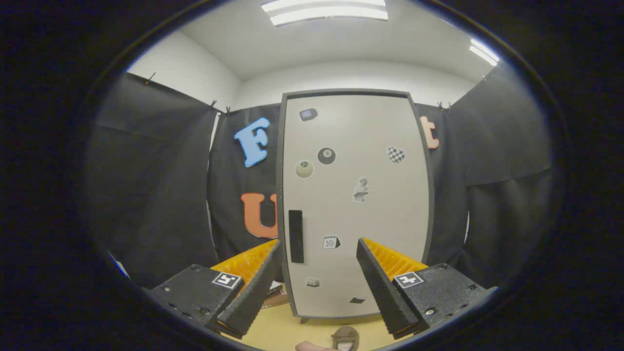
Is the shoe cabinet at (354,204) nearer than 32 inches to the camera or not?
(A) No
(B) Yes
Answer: B
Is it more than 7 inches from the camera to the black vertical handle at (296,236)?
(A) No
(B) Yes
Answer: B
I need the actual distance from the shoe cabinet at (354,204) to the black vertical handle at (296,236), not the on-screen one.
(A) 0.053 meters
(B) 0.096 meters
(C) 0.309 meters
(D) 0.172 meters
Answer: D
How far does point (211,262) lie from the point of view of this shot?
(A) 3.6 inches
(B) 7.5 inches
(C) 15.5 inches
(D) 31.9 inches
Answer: D
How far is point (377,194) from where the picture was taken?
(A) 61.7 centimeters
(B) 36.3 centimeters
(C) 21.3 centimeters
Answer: B
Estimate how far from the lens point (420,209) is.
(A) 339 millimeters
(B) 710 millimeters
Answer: A
